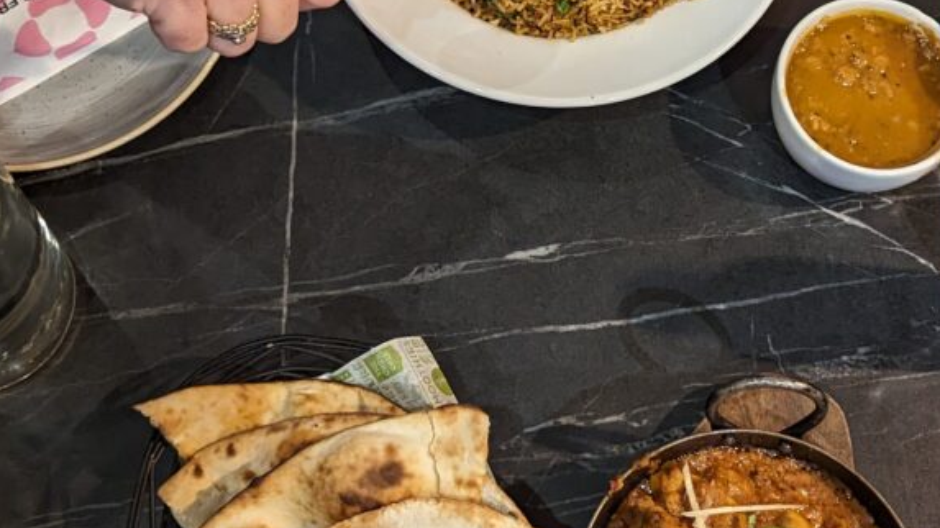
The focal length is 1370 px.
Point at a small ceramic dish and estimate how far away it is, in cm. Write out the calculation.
Location: (835, 163)
Endpoints: (807, 171), (937, 22)
Apparent size = √((937 − 807)² + (171 − 22)²) = 198 px
Physical size ≈ 10.0 cm
Distance = focal length × physical size / apparent size = 1370 × 10.0 / 198 = 69.2 cm
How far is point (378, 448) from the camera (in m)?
0.603
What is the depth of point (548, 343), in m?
0.689
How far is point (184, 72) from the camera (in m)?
0.710
